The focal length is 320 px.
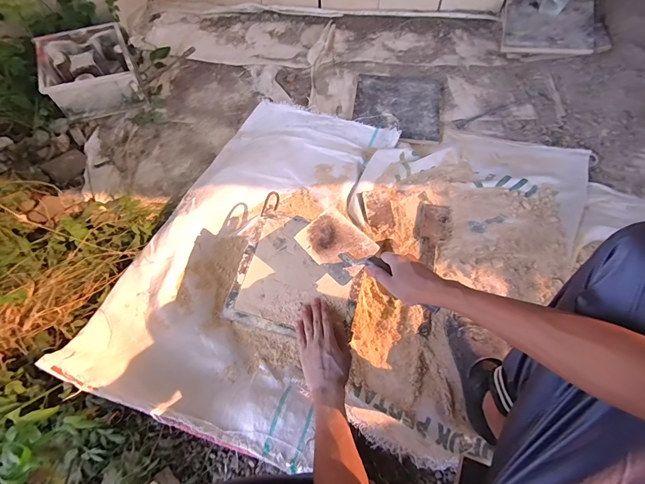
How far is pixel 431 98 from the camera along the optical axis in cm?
94.5

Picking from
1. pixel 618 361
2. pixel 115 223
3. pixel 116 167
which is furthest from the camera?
pixel 116 167

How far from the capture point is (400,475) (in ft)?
1.991

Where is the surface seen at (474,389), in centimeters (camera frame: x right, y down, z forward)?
(28.2, 27.4, 60.1)

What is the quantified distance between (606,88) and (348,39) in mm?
778

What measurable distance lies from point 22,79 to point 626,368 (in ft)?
4.460

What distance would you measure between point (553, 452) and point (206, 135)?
3.258 ft

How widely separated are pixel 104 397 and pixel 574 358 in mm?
698

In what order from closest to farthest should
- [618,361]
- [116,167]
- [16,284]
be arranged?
[618,361]
[16,284]
[116,167]

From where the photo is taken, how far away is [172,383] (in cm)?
64.1

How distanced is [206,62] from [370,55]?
527 mm

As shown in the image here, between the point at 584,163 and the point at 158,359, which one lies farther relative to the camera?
the point at 584,163

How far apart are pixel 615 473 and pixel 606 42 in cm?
114.2

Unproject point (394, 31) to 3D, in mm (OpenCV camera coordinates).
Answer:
(241, -702, 1079)

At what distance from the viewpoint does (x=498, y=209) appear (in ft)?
2.616

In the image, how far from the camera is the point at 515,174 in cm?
84.6

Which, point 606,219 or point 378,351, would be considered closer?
point 378,351

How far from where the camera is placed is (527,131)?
0.887 metres

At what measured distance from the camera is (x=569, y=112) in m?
0.899

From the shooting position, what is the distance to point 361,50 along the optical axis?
1.057 metres

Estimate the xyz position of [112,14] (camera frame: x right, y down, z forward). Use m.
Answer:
(-0.634, -0.688, 0.979)

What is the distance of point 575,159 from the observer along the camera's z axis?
830 mm

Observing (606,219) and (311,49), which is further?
(311,49)
